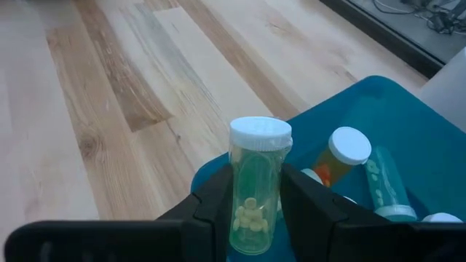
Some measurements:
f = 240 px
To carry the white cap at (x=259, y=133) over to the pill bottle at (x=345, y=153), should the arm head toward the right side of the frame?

yes

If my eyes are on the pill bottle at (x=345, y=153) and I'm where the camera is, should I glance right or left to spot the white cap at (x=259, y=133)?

left

